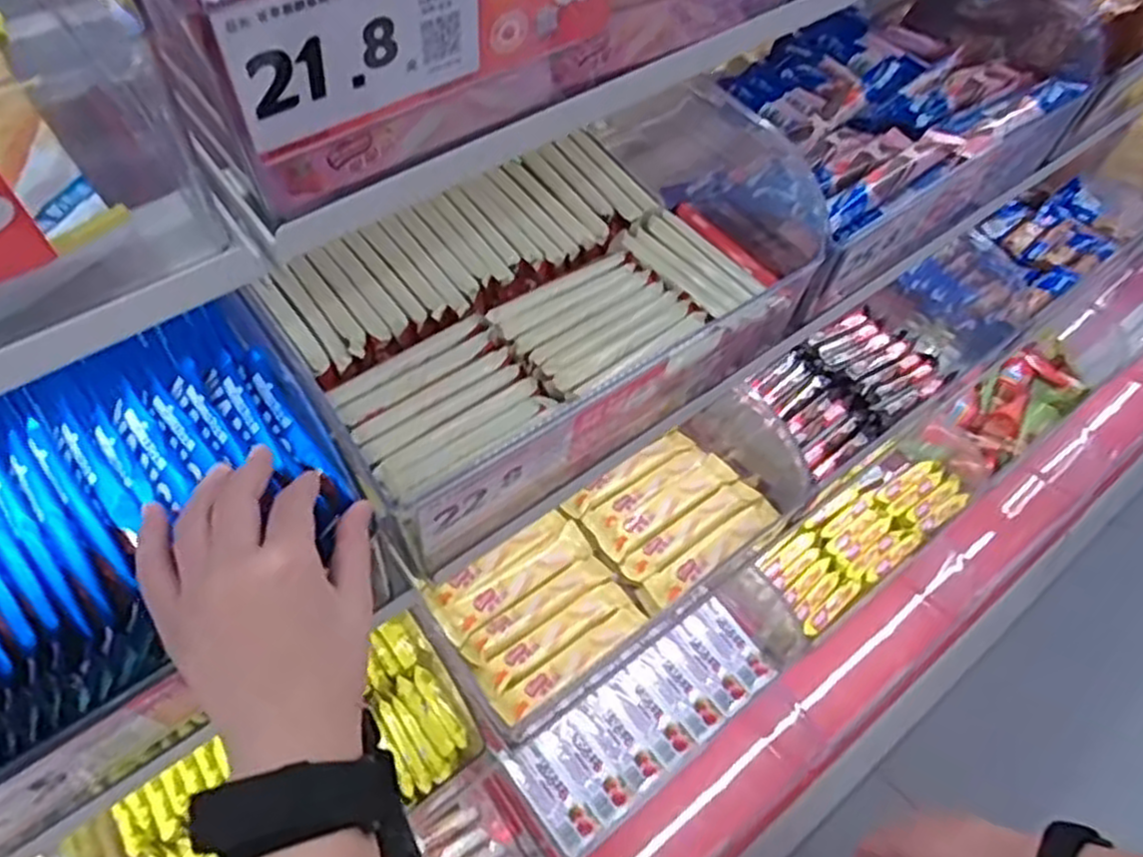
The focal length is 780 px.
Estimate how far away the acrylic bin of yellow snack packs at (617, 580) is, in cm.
70.1
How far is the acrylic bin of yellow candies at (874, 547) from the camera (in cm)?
98.5
